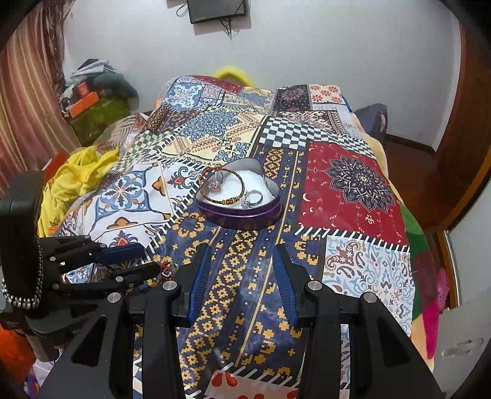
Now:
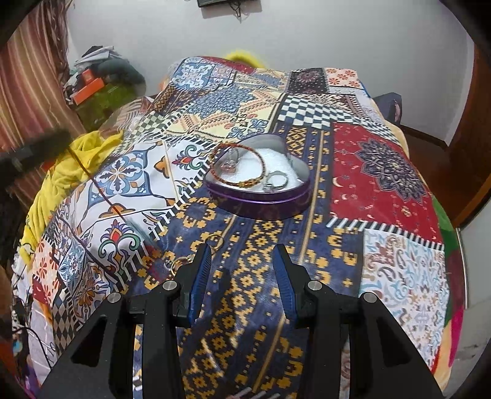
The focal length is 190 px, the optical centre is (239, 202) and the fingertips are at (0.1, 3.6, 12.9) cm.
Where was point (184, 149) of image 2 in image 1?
[177, 170]
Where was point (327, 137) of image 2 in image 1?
[301, 157]
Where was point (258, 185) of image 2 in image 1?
[238, 202]
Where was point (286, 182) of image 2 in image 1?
[260, 199]
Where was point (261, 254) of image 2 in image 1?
[240, 257]
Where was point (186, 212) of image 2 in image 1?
[180, 225]
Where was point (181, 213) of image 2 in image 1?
[176, 226]
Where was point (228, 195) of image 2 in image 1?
[214, 211]
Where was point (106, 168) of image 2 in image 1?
[110, 186]
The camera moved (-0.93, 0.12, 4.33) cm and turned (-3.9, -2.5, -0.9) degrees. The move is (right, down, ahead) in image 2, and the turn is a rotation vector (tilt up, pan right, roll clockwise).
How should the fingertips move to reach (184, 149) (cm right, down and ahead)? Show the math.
Same point in image 1: (177, 170)
Lens distortion: small
With the camera's turn undone = (177, 170) rotated by (3.9, 2.5, 0.9) degrees = (186, 156)
Disparity in y = 156 − 149 = 7 px, too small to triangulate
Estimated depth ≈ 25.5 cm
Right of the camera ≈ -7.8 cm
Down from the camera ≈ -7.5 cm
From the fingertips = (right, down, depth) − fingertips = (-7.8, -7.5, 25.5) − (0.1, 3.6, 12.9) = (-7.9, -11.1, 12.6) cm
Between the fingers? no
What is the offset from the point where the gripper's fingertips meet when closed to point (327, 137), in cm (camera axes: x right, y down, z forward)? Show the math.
Same point in image 1: (301, 157)
Lens distortion: too large to triangulate
Estimated depth ≈ 23.1 cm
Right of the camera ≈ 12.3 cm
Down from the camera ≈ -9.1 cm
From the fingertips = (right, down, depth) − fingertips = (12.3, -9.1, 23.1) − (0.1, 3.6, 12.9) = (12.2, -12.7, 10.2) cm
Between the fingers? no
